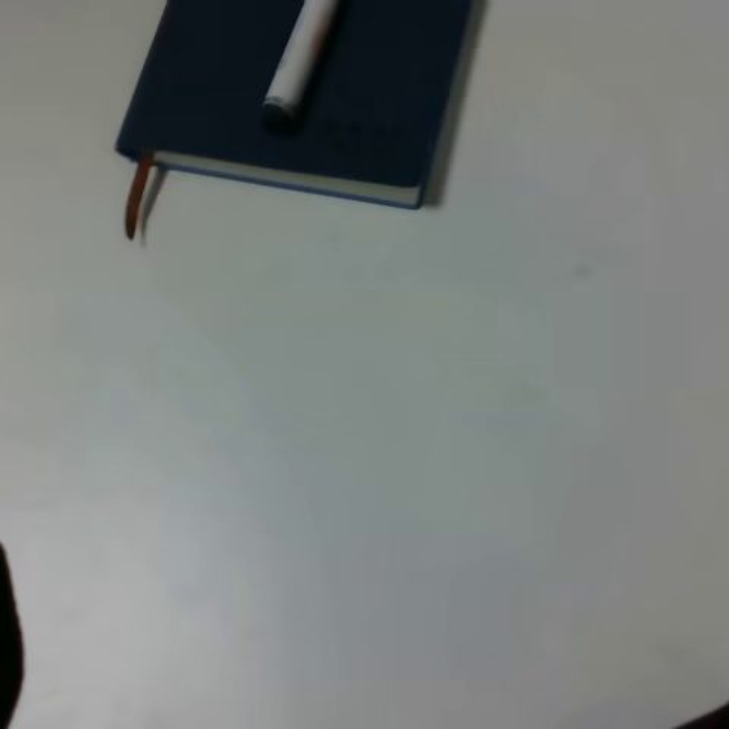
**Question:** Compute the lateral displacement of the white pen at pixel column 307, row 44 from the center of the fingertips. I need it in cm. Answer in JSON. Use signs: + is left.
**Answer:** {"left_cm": 2.6}

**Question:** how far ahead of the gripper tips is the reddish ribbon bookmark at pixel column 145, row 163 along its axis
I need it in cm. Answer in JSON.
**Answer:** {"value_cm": 34.4}

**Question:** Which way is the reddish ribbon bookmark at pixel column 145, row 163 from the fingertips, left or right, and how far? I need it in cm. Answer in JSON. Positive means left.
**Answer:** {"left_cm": 10.4}

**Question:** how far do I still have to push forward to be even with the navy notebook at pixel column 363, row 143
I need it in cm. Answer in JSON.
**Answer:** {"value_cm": 33.0}

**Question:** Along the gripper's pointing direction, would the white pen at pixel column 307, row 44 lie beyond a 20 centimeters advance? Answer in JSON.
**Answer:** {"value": true}

